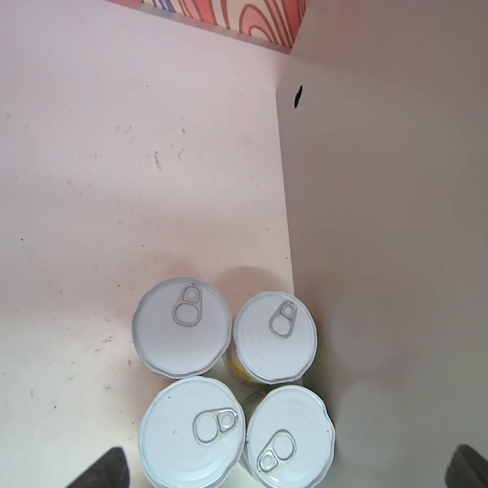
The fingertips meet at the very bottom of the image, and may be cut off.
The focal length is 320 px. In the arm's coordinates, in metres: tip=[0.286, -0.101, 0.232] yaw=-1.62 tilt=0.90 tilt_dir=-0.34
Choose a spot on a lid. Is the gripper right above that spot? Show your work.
Lid: at (182, 320)
Where the gripper would land: (207, 445)
Offset right in the image ≈ -0.027 m
Offset up in the image ≈ 0.085 m
Image right, in the arm's axes = (cos(yaw), sin(yaw)) = (cos(-1.62), sin(-1.62)) = (-0.049, -0.999)
Image up, in the arm's axes = (-sin(yaw), cos(yaw)) = (0.999, -0.049)
Move = offset right · image right + offset up · image up = -0.027 · (-0.049, -0.999) + 0.085 · (0.999, -0.049) = (0.086, 0.023) m
New position = tip + move = (0.286, -0.101) + (0.086, 0.023) = (0.372, -0.078) m
Distance to move = √(0.086² + 0.023²) = 0.089 m
Lined up (within 0.02 m)? 0.089 ≥ 0.02, so no
